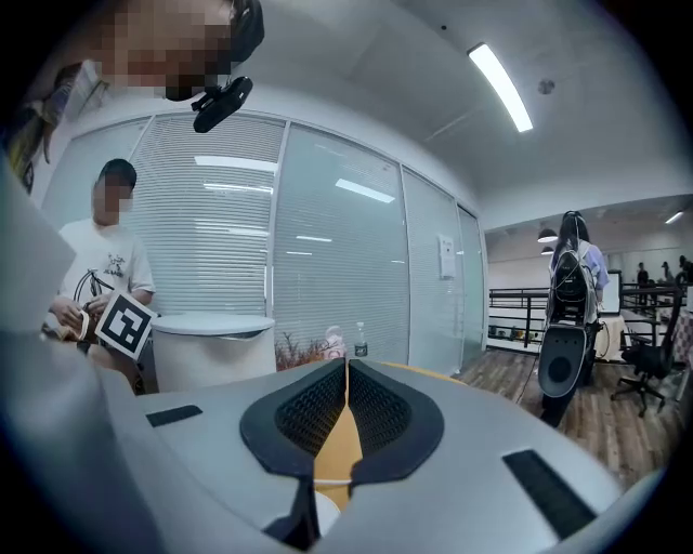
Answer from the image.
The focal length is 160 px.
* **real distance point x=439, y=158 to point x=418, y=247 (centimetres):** 151
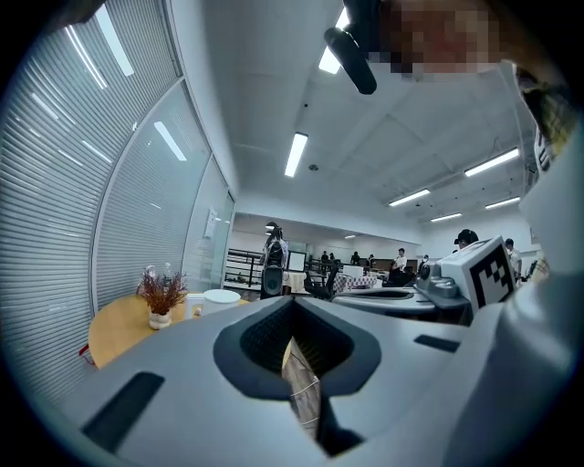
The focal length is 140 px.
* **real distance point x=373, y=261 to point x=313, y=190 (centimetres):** 419
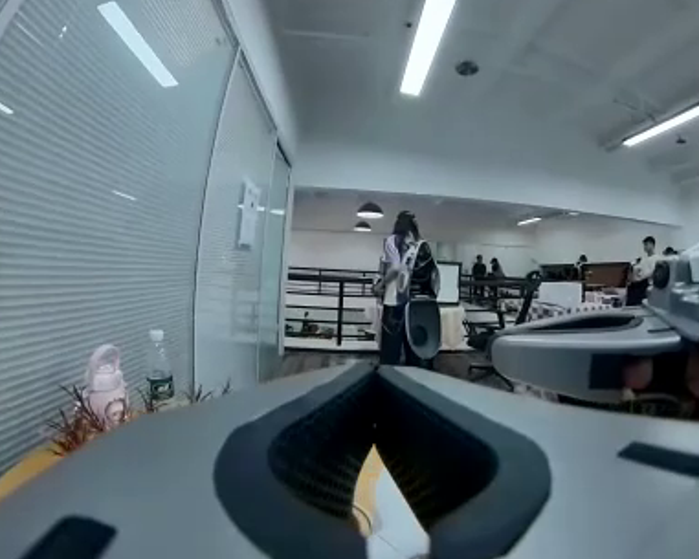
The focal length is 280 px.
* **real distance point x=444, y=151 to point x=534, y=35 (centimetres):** 174
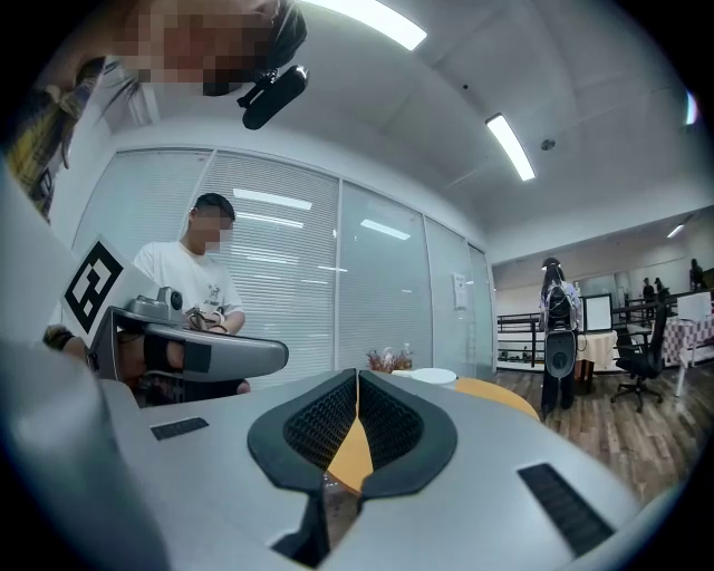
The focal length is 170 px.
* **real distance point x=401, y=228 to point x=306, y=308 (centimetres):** 120
